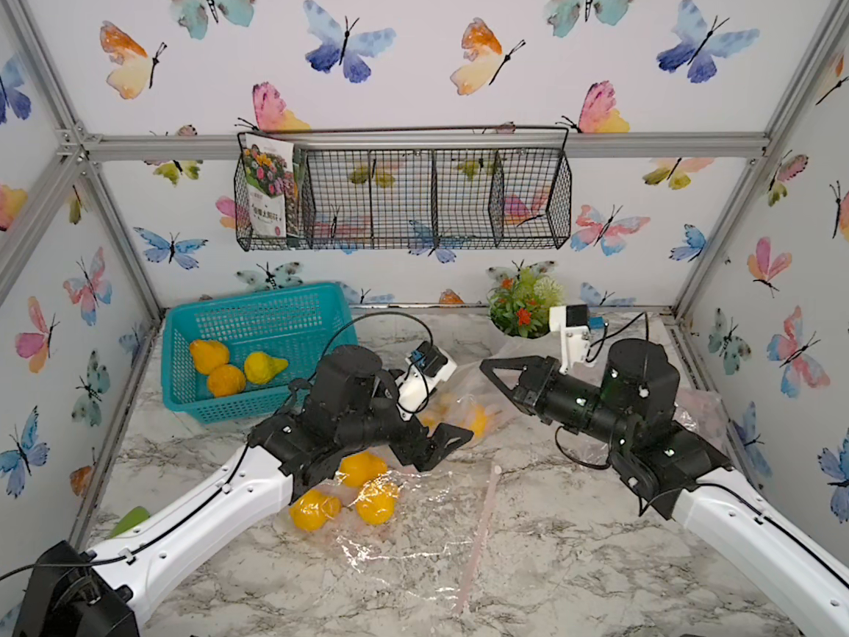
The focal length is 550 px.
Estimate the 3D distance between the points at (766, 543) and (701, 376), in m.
0.787
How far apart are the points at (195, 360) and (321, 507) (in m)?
0.423
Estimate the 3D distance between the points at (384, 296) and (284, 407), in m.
0.682
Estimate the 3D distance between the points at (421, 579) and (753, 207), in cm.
89.8
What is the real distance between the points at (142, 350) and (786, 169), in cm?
128.9
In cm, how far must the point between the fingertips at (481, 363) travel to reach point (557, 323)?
10.8
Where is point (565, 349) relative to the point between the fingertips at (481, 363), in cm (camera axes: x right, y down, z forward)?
9.2, -1.8, -5.7
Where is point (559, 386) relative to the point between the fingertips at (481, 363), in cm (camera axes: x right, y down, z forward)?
7.8, 2.6, -7.7
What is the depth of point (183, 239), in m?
1.130
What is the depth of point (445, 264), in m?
1.201
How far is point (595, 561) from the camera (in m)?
0.884
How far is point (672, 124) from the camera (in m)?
0.948
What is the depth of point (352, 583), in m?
0.864
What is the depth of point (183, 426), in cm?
104.8
